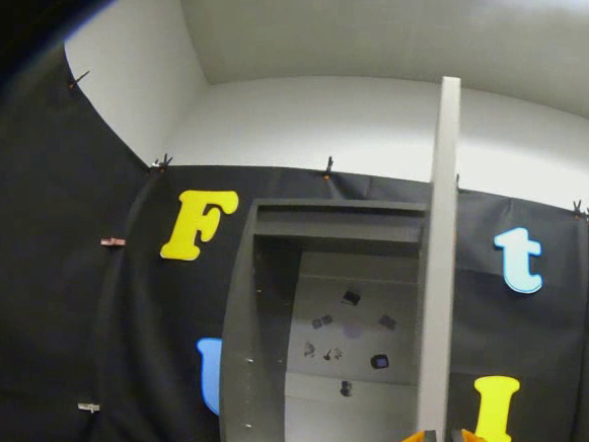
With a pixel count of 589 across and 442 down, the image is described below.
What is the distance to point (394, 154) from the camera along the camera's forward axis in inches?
47.49

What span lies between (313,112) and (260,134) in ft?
0.873

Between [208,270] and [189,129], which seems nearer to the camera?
[208,270]

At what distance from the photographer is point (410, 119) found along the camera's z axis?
1.346 m

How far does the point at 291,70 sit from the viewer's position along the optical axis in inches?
69.73

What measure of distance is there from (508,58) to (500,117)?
42.0 cm

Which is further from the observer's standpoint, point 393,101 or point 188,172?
point 393,101

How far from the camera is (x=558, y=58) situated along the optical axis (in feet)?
3.783

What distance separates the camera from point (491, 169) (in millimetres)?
1113

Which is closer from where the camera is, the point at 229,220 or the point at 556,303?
the point at 556,303

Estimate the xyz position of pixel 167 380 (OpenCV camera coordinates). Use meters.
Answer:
(-0.387, 0.427, 0.756)

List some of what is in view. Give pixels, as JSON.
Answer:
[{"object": "grey cabinet", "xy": [263, 337]}, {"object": "open cabinet door", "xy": [440, 255]}]

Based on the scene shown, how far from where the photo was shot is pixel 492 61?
135.2 cm

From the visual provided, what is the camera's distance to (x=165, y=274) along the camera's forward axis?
36.08 inches

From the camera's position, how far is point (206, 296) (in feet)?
2.797

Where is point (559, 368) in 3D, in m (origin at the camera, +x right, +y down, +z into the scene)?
(0.643, 0.422, 0.556)

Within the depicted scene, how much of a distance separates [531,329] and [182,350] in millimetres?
924

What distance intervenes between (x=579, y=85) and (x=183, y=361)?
221.4cm
